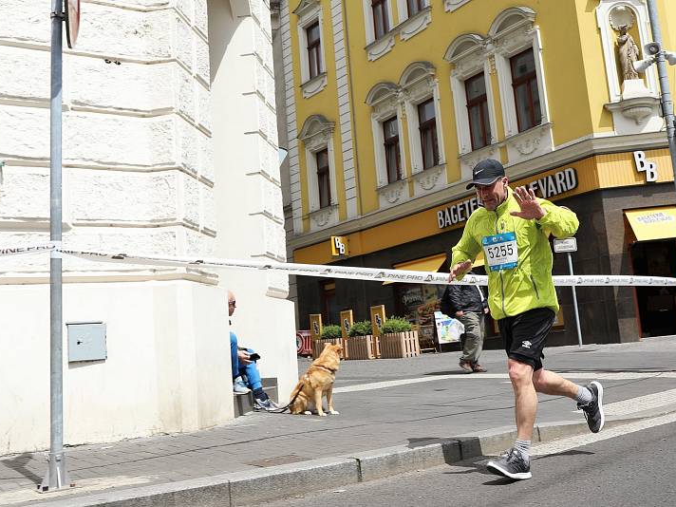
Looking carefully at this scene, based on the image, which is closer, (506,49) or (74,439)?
(74,439)

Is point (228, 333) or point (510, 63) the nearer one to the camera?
point (228, 333)

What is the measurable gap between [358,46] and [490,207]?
22.1 meters

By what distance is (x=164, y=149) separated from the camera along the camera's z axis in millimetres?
7087

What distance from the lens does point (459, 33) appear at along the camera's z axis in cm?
2165

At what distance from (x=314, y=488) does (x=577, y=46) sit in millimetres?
16118

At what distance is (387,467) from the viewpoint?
4.92 m

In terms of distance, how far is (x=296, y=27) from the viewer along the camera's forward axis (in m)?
29.2

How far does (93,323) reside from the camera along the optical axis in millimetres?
6533

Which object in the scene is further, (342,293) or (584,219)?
(342,293)

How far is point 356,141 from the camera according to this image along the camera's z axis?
85.3 feet

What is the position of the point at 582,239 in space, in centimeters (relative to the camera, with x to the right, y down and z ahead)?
(595, -34, 1800)

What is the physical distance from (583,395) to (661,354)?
8.58 m

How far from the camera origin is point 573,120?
59.8ft

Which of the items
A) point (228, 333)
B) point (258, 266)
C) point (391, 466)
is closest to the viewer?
point (391, 466)

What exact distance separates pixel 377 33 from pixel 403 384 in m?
17.0

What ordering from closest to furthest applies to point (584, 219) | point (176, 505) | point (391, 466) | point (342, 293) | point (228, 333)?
point (176, 505) → point (391, 466) → point (228, 333) → point (584, 219) → point (342, 293)

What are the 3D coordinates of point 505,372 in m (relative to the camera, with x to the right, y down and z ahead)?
(2.69, 1.91, 11.89)

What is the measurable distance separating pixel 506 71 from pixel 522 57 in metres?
0.59

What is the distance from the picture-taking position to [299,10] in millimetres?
28841

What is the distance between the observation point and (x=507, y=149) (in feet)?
65.9

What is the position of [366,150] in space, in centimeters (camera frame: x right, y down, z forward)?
(96, -354, 2552)

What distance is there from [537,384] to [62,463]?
3.09m
